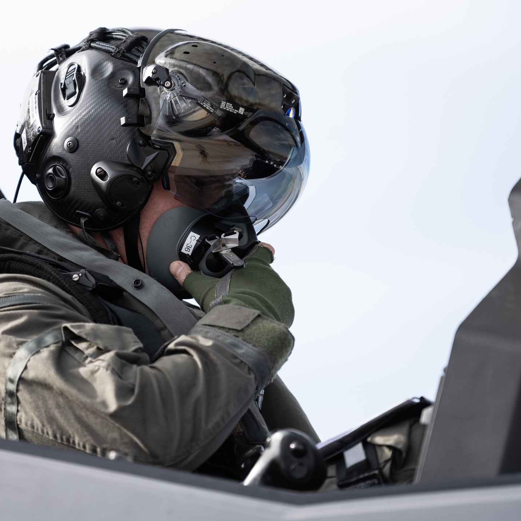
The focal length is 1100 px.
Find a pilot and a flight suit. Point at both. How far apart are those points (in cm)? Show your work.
Pilot: at (129, 261), depth ~ 153.0 cm
Flight suit: at (105, 366), depth ~ 113.9 cm
Gap across the image ~ 10.9 cm
Depth gap = 153.0 - 113.9 = 39.1 cm
Distance = sqrt(gap across the image**2 + depth gap**2) = sqrt(10.9**2 + 39.1**2) = 40.6 cm
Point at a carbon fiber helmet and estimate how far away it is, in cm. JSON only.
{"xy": [160, 131], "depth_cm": 145.8}
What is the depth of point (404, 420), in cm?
115.5
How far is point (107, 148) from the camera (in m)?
1.465
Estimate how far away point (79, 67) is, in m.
1.509
